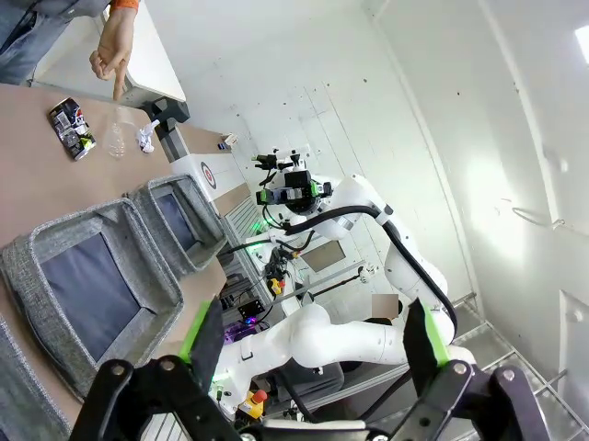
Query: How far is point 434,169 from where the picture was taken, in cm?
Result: 345.6 centimetres
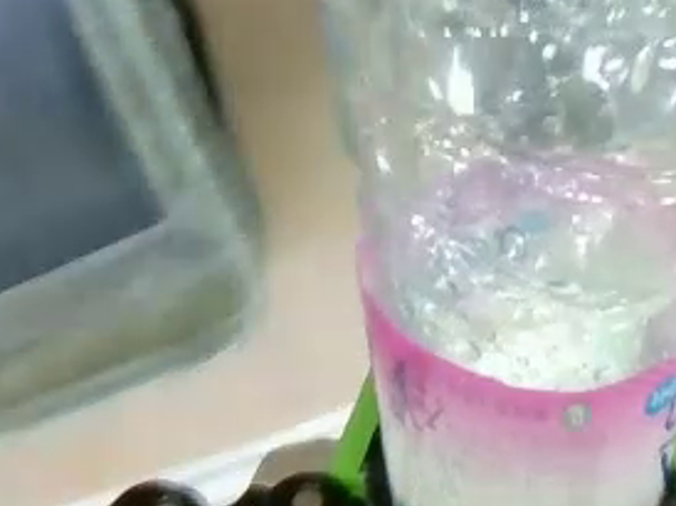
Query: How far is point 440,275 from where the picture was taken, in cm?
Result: 9.8 centimetres
